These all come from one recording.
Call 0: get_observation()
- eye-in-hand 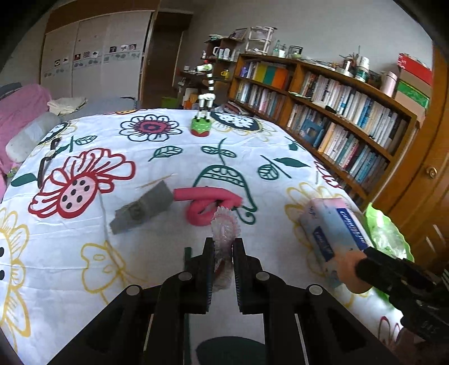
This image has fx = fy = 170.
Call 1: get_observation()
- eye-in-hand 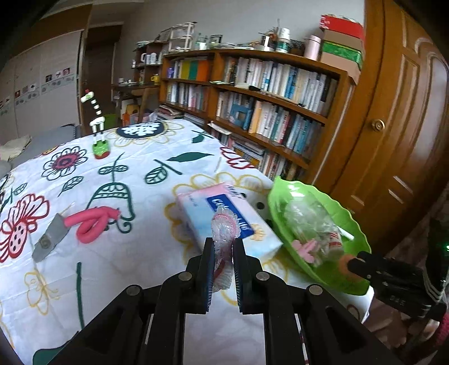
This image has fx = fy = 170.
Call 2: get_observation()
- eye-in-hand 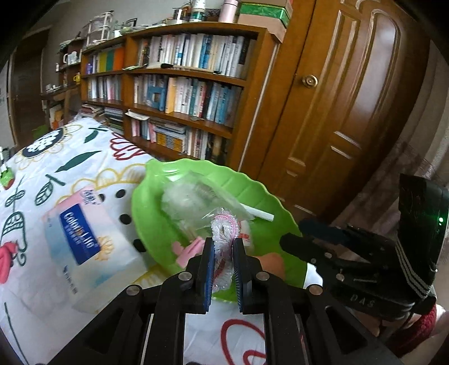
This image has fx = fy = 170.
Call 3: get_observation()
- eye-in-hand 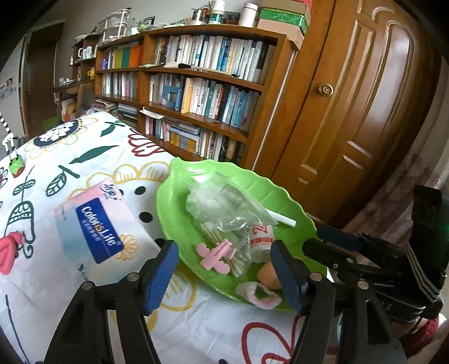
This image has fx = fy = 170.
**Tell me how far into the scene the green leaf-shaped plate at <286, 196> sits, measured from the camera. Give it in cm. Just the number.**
24.3

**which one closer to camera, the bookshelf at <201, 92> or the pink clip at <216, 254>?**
pink clip

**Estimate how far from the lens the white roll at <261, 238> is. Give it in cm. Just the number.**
18.6

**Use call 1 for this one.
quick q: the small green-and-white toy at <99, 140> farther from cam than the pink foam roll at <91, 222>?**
Yes

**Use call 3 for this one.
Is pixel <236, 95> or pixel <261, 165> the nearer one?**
pixel <236, 95>

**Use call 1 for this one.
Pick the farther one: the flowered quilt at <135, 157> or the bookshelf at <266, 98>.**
bookshelf

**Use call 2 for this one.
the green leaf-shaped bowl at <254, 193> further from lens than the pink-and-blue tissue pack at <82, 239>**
Yes

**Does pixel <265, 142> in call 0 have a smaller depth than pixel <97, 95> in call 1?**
Yes

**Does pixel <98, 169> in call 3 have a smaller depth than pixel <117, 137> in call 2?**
Yes

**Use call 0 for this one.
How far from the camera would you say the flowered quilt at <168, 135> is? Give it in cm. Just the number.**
33.8

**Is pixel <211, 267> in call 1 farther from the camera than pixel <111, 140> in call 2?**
No

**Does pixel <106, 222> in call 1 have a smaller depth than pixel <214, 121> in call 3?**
Yes

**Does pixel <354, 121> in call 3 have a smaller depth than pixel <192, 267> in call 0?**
No

